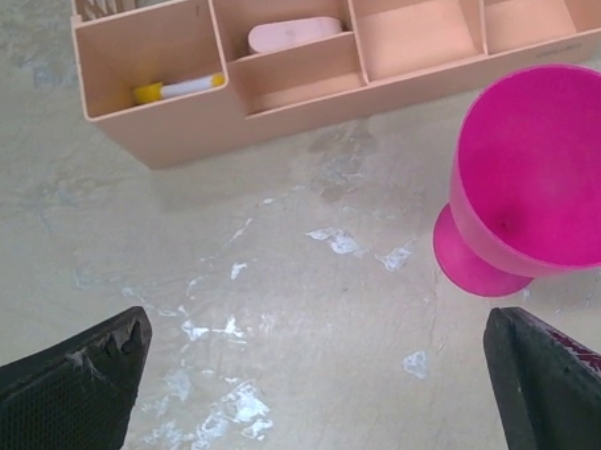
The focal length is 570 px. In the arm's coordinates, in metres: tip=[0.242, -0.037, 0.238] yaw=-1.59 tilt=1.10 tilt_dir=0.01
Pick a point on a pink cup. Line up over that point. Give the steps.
Pink cup: pixel (562, 172)
Going straight down, the gripper lands at: (365, 354)
Gap right in the picture ≈ 0.102 m
Gap up in the picture ≈ 0.084 m
Picture right, in the arm's axes = (cos(yaw), sin(yaw)) = (cos(-1.59), sin(-1.59)) = (-0.019, -1.000)
Picture up, in the arm's axes = (-sin(yaw), cos(yaw)) = (1.000, -0.019)
Move = gap right * picture right + gap up * picture up = 0.102 * (-0.019, -1.000) + 0.084 * (1.000, -0.019) = (0.082, -0.104) m
New position = tip + move = (0.242, -0.037) + (0.082, -0.104) = (0.324, -0.141) m
Distance to move = sqrt(0.082^2 + (-0.104)^2) = 0.132 m
Lined up to begin with (within 0.02 m)? 0.132 >= 0.02, so no
